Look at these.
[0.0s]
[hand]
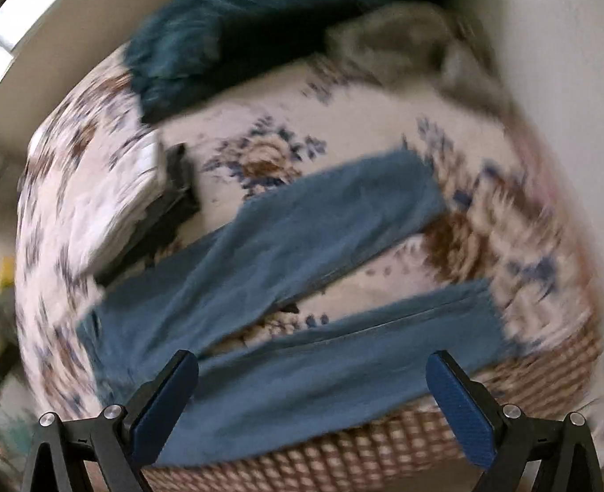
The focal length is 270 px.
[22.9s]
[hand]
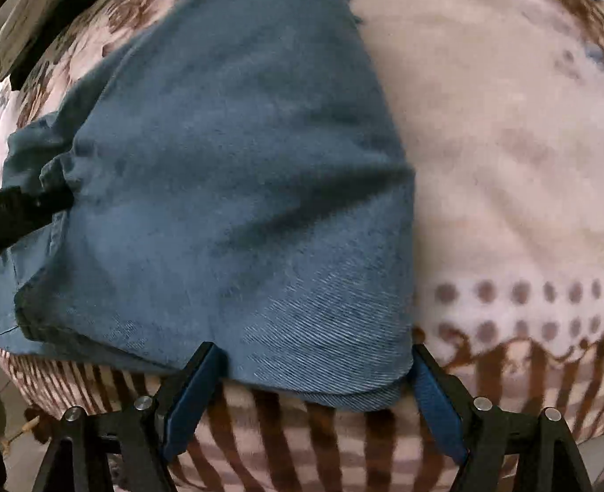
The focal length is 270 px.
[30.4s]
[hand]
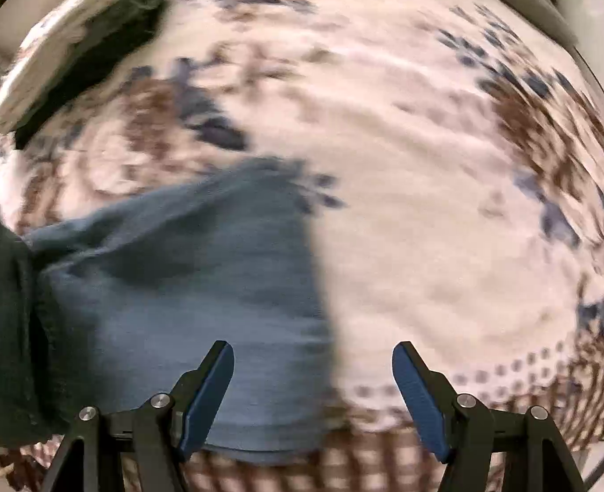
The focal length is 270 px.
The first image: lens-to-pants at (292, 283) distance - 13.9 in
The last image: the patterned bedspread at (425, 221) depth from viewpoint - 7.3 in
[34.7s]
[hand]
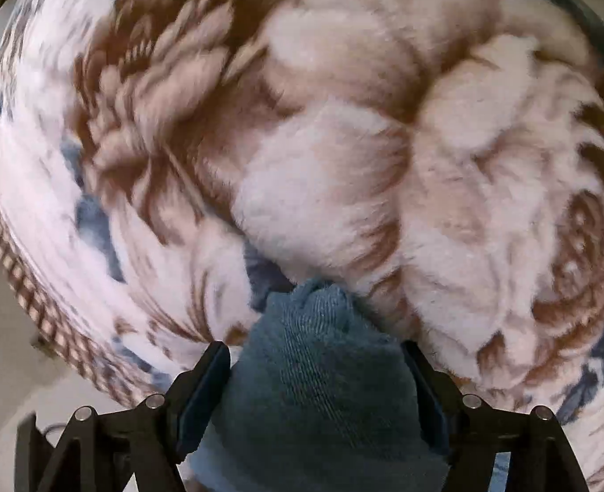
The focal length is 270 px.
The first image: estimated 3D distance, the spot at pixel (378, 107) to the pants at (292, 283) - 12.5 in
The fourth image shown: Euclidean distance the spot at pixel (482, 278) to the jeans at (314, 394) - 2.8 in
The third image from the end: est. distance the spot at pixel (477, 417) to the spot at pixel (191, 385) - 3.7 in
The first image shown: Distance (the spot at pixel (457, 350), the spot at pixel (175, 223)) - 18.3 in
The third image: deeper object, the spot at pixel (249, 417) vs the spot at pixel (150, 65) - The spot at pixel (150, 65)
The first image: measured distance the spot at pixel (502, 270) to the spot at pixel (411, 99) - 12.3 in
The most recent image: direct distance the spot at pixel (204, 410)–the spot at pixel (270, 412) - 0.9 in
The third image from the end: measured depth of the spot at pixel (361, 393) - 3.2 in
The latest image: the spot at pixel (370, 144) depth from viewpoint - 2.9 in
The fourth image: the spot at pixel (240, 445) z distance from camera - 3.0 in
